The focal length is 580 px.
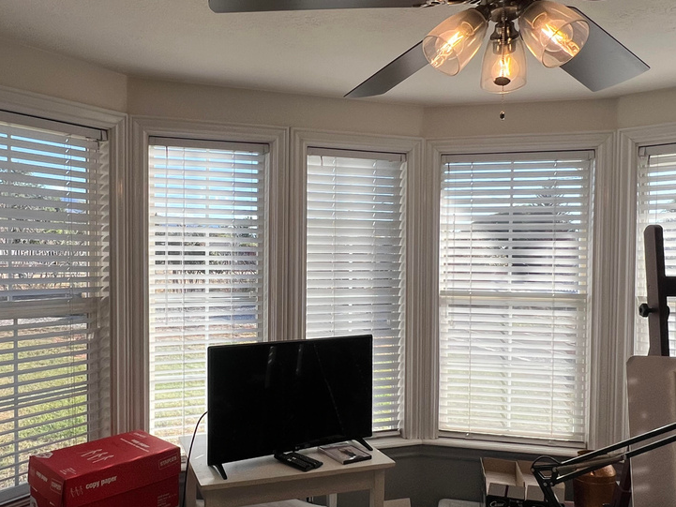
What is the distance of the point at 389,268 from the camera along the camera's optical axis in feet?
11.0

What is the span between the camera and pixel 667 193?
123 inches

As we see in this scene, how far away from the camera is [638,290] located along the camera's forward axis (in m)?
3.17

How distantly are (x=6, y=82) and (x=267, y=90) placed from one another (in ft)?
4.04

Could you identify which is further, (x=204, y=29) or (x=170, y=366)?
(x=170, y=366)

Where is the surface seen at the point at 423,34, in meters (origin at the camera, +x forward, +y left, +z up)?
(2.25, -0.32, 0.83)

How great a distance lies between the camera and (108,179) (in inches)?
105

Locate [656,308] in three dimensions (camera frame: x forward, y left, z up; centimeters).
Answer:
(180, -94, -17)

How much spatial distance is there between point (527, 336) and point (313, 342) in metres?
1.41

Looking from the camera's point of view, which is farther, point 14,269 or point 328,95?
point 328,95

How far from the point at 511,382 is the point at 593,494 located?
67 centimetres

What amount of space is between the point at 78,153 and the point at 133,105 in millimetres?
370

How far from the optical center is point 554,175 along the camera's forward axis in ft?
10.9

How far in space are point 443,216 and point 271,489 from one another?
1.83 meters

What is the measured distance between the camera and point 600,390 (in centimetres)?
322

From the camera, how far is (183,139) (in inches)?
113

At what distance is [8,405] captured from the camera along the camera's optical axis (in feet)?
7.48

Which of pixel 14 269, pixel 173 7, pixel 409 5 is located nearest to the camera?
pixel 409 5

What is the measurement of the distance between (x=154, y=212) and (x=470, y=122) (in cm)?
181

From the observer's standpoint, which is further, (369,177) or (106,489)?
(369,177)

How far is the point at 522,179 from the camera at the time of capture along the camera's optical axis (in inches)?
131

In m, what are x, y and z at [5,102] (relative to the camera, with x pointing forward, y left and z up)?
(2.24, 1.34, 0.61)

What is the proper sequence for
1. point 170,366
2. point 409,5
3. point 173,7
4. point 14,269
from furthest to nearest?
point 170,366 > point 14,269 > point 173,7 > point 409,5
